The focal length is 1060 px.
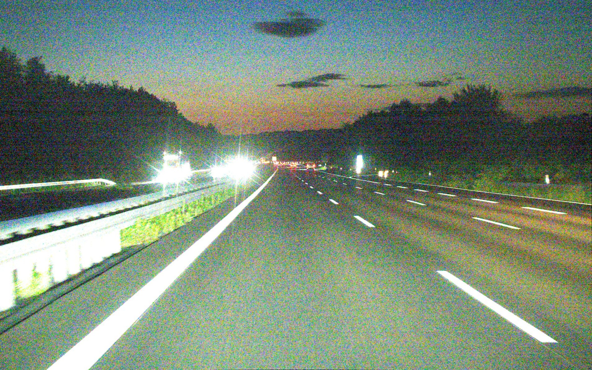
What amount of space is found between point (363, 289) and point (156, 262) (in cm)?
467

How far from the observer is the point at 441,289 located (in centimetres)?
1353

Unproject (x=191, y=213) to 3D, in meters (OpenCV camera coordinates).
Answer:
(-2.94, 0.92, 30.25)

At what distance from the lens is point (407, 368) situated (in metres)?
8.14

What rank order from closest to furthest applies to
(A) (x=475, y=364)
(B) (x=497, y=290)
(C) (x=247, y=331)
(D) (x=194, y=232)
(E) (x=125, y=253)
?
(A) (x=475, y=364), (C) (x=247, y=331), (B) (x=497, y=290), (E) (x=125, y=253), (D) (x=194, y=232)

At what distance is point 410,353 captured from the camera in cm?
892

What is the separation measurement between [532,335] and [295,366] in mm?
2682

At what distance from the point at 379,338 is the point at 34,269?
5066mm

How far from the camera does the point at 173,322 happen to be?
1049 cm

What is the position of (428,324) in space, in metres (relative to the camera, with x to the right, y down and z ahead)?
(1.34, 1.42, 10.54)

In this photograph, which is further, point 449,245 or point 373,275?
point 449,245

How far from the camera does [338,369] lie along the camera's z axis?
8133 mm

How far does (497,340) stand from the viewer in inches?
373

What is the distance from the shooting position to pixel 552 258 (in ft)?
60.4

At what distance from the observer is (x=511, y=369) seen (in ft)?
26.9

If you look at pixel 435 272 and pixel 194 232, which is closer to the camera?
pixel 435 272

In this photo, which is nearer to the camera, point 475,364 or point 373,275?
point 475,364

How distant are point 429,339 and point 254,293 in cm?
375

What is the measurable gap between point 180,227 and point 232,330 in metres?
15.7

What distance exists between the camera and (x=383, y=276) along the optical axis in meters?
15.0

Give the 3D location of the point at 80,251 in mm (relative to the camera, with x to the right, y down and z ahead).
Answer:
(-3215, 1045, 15918)

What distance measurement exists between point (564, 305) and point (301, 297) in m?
3.03

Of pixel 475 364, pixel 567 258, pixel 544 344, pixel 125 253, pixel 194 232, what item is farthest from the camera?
pixel 194 232
